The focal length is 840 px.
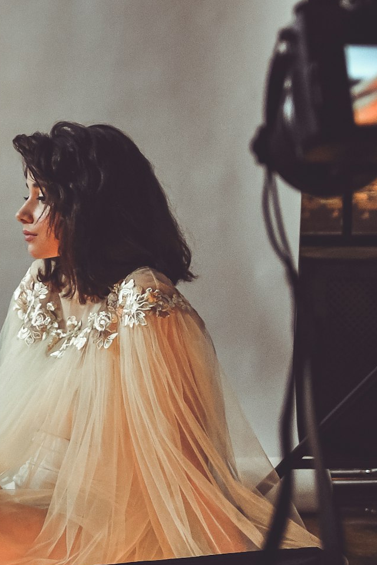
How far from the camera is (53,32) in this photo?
113 inches

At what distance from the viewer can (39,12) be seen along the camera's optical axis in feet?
9.39

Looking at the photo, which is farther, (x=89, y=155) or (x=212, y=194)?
(x=212, y=194)

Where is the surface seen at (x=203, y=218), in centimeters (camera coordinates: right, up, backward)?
(5, 23, -297)

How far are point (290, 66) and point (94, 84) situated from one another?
2.36 meters

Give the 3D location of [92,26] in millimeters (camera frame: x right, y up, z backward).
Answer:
(-337, 896, -2885)

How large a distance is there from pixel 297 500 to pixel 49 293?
56.9 inches

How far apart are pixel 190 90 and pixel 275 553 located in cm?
247

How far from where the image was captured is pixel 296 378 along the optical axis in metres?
0.64

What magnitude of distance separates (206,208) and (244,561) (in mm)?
1668

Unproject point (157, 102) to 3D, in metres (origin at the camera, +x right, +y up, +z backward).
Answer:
(-0.11, 0.64, -2.92)

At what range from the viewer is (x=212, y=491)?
5.31 ft

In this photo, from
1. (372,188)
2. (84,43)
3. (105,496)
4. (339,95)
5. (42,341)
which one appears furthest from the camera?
(372,188)

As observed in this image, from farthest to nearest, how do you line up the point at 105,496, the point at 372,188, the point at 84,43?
the point at 372,188
the point at 84,43
the point at 105,496

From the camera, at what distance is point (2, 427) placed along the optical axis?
1.91 metres

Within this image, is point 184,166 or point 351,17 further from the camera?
point 184,166

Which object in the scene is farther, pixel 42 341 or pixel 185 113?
pixel 185 113

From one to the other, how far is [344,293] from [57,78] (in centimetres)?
222

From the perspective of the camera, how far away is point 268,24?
9.67ft

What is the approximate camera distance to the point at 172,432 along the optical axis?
1631mm

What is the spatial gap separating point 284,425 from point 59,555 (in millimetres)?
1058

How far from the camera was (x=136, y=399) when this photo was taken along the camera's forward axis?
1.63 metres

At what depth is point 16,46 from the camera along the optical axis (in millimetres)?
2857
